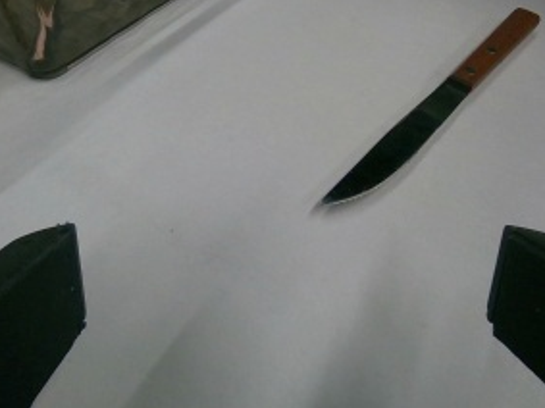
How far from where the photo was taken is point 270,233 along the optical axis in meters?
0.154

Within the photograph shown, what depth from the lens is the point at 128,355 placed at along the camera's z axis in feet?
0.398

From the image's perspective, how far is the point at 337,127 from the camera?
0.632 feet

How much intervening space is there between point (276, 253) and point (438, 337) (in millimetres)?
59

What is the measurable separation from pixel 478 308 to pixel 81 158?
15.8 centimetres

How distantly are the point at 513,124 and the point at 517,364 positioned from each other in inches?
4.83

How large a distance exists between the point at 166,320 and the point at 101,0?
15.6 centimetres

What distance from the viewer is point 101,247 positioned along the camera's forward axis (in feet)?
0.466

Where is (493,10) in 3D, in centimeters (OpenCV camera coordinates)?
(14.2, -12.5, 27.9)

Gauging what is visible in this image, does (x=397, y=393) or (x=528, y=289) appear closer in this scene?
(x=528, y=289)

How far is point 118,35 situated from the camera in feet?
0.710

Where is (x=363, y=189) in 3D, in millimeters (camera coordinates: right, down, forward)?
(35, -6, 168)

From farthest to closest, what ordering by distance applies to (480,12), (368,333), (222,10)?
(480,12), (222,10), (368,333)

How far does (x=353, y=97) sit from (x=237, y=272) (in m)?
0.112

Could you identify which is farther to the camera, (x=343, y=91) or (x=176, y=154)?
(x=343, y=91)

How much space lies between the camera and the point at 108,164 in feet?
0.541

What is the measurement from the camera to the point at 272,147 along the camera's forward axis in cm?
18.1

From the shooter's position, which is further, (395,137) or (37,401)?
(395,137)

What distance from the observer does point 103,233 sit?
0.476 ft

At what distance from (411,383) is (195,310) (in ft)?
0.228

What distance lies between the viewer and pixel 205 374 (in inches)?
4.76

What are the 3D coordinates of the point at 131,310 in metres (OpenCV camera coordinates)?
(-0.045, 0.034, 0.130)

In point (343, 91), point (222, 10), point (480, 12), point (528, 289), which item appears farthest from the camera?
point (480, 12)
